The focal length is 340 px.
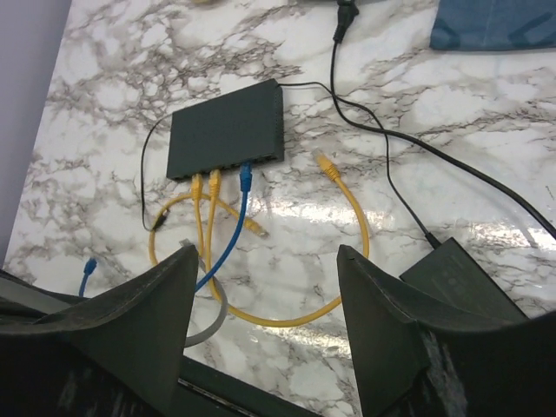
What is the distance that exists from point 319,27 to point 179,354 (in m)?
0.416

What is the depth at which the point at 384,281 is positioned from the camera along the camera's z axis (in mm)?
100

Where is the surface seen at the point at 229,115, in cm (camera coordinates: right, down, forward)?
(-6.3, -11.8, 42.4)

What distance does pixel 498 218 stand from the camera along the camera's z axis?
1.003 feet

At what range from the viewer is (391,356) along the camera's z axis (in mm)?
78

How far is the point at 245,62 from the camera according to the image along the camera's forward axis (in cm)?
46.0

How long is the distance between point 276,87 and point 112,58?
36.9 cm

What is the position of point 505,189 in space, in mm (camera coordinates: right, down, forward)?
(196, -18, 294)

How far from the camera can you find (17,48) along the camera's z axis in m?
0.639

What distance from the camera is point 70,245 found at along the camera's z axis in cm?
56.1

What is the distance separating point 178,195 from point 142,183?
0.076 m

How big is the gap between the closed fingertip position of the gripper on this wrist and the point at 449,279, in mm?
203

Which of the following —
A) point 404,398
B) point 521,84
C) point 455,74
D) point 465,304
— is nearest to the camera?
point 404,398

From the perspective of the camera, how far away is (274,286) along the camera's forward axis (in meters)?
0.391

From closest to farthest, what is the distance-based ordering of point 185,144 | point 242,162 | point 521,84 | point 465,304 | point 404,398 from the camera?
1. point 404,398
2. point 465,304
3. point 521,84
4. point 242,162
5. point 185,144

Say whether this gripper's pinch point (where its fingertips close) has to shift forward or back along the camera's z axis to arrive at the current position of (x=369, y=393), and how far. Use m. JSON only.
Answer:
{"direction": "back", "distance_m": 0.050}

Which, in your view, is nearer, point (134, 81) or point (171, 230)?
point (171, 230)

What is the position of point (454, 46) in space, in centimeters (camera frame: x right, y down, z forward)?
(17.3, -16.2, 33.4)

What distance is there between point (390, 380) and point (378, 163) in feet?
1.002

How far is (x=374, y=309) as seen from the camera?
91 millimetres

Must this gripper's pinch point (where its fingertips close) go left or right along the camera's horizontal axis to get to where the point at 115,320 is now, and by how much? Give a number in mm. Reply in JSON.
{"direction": "left", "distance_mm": 31}

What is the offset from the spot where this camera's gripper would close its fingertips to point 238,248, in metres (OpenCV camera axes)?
(-0.045, 0.027, 0.270)

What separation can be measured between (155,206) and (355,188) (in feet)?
0.949

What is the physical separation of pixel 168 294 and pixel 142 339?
0.022 m

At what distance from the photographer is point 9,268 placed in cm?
63.1

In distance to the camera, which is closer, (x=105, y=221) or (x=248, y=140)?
(x=248, y=140)

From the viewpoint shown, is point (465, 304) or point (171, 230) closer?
point (465, 304)
